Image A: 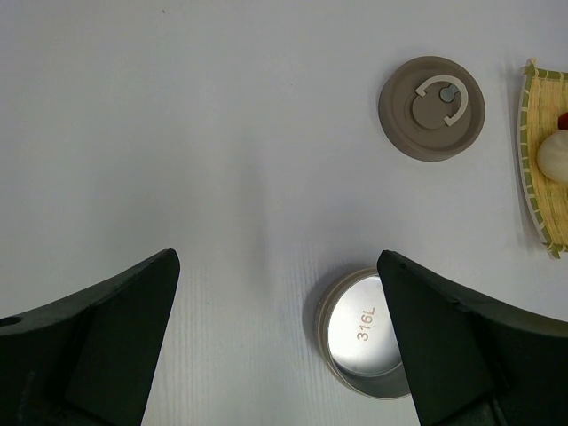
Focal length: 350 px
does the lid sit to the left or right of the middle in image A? right
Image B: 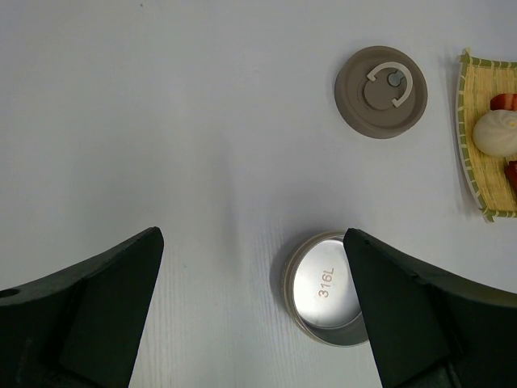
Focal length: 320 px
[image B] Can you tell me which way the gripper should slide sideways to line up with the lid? right
